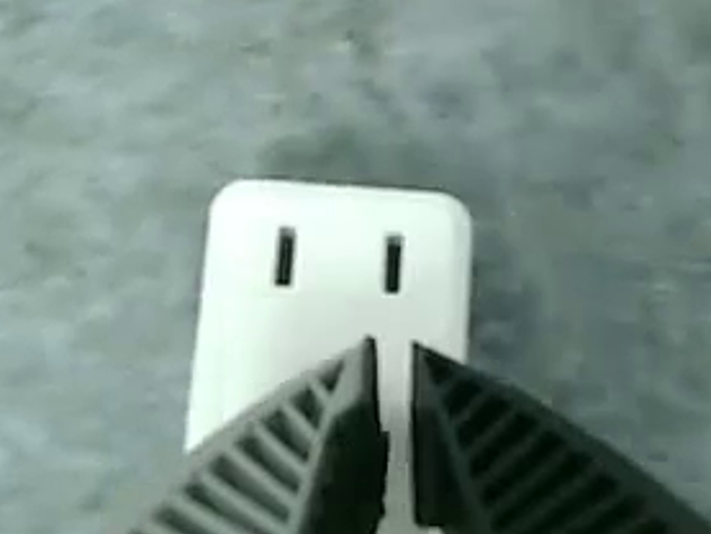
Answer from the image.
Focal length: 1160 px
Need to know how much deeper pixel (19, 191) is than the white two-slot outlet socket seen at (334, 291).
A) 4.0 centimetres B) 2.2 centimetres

B

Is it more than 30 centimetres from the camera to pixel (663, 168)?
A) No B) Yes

A

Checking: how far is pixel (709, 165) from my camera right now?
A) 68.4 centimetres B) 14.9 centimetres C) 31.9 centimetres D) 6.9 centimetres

B

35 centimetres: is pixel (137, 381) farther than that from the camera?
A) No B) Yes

A

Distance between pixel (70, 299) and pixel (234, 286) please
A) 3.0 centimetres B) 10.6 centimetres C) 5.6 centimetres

A

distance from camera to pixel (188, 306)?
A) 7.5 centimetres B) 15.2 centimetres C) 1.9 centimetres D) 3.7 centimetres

B

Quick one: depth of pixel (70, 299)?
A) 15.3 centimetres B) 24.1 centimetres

A

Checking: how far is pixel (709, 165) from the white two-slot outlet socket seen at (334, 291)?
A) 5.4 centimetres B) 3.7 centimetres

A

